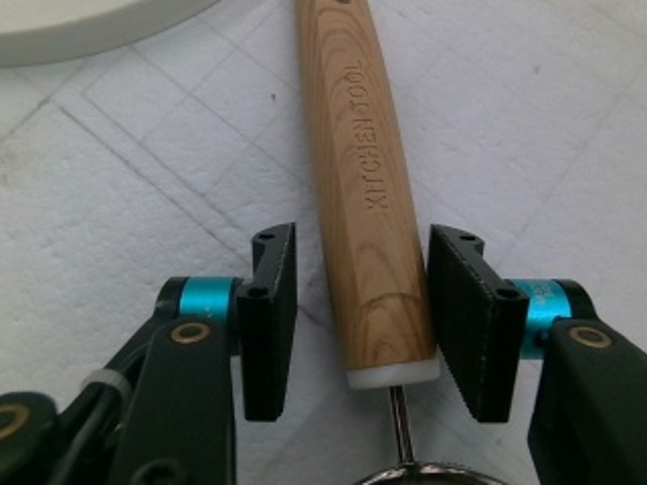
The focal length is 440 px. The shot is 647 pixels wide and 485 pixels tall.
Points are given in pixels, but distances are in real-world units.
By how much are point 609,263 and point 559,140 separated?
36 millimetres

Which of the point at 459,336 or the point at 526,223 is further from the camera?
the point at 526,223

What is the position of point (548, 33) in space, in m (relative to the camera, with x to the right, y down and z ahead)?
(0.066, -0.062, 0.129)

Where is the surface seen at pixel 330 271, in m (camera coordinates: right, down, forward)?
(0.001, 0.006, 0.094)

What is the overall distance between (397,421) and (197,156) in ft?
0.279

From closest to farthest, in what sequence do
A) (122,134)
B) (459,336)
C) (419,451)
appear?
(459,336) → (419,451) → (122,134)

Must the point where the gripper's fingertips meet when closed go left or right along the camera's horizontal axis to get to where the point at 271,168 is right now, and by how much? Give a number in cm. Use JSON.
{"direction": "left", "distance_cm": 2.3}

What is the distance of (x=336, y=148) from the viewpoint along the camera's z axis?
103mm

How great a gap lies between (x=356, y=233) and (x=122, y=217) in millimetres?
65

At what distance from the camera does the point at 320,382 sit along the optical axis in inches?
4.15

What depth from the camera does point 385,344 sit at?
0.091 meters

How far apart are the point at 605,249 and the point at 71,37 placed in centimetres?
15.6

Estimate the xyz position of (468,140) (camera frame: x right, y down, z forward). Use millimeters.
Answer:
(40, -28, 120)

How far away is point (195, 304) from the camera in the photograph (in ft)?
0.248

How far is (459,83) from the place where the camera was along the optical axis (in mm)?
124

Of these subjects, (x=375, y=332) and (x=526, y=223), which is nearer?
(x=375, y=332)

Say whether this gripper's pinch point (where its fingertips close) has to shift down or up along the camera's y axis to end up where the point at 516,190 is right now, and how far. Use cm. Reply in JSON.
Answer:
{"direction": "up", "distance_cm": 2.1}

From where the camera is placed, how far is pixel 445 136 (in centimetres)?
12.0

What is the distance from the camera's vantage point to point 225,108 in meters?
0.125

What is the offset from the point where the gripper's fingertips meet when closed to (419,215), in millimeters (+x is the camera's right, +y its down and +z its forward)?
(16, -15, 1)

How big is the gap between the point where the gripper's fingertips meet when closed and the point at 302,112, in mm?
48

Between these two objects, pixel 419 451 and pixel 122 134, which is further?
pixel 122 134

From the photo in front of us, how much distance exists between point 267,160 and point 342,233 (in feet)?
0.120

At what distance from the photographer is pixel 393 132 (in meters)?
0.106

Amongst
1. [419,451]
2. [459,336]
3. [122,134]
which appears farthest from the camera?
[122,134]

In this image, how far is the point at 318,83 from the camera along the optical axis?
0.364ft

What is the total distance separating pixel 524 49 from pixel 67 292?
144mm
